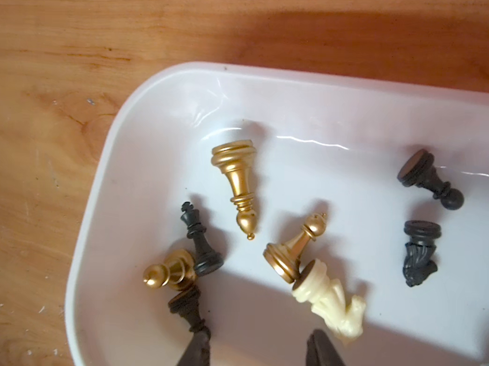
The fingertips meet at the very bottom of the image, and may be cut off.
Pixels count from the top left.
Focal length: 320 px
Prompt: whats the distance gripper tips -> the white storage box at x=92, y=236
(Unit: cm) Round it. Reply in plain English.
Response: The Euclidean distance from the gripper fingertips to the white storage box at x=92, y=236 is 12 centimeters.

